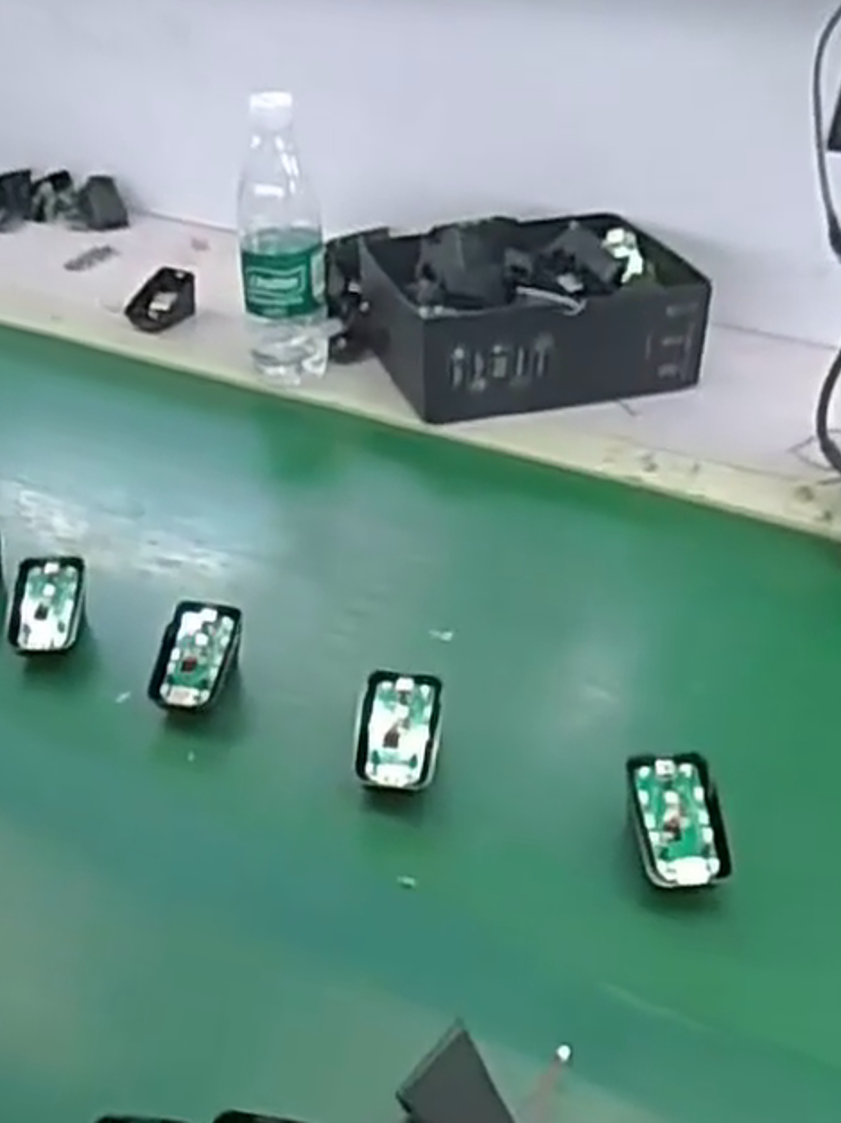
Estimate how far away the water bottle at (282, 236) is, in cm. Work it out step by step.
Endpoints: (271, 91), (290, 383)
Real size ≈ 23.4 cm
Size in pixels = √((290 - 271)² + (383 - 91)²) = 293 px
Focal length ≈ 1190 px
Depth = focal length × real size / size in pixels = 1190 × 23.4 / 293 = 95.0 cm
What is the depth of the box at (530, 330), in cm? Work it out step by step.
Endpoints: (367, 335), (710, 287)
Real size ≈ 28.8 cm
Size in pixels = √((710 - 367)² + (335 - 287)²) = 346 px
Depth = focal length × real size / size in pixels = 1190 × 28.8 / 346 = 99.1 cm
